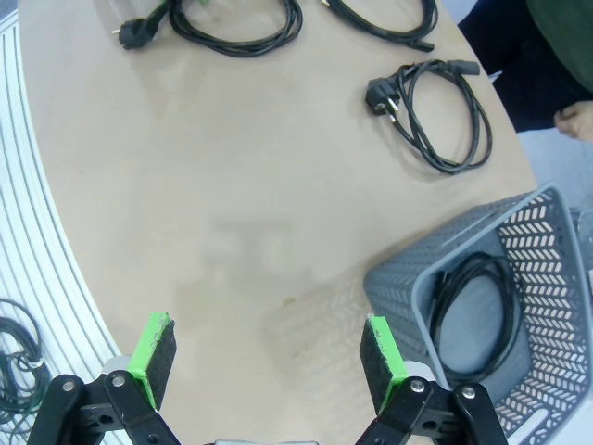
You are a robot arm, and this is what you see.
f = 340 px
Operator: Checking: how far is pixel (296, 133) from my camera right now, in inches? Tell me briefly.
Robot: Seen from the camera, pixel (296, 133) lies at a depth of 14.0 inches.
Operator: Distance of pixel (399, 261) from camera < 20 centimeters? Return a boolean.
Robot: False
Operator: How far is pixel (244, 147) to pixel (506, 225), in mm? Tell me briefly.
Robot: The distance separating pixel (244, 147) and pixel (506, 225) is roughly 334 millimeters.
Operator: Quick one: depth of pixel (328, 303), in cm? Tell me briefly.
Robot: Measured from the camera, pixel (328, 303) is 35.4 centimeters away.
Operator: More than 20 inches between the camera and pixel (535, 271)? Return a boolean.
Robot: False
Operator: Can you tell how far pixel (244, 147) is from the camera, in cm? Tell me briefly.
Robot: From the viewpoint of this photo, pixel (244, 147) is 34.6 centimeters away.
